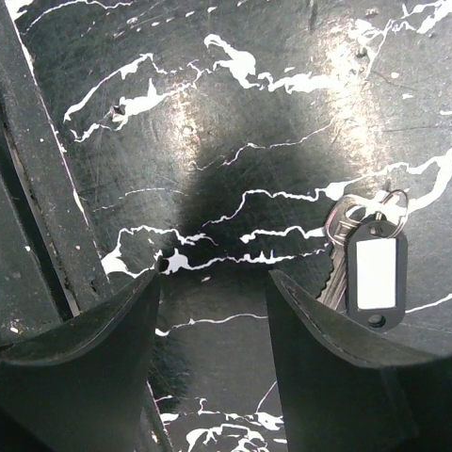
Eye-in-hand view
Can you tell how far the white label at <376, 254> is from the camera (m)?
Its depth is about 0.139 m.
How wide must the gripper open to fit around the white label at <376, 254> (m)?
0.014 m
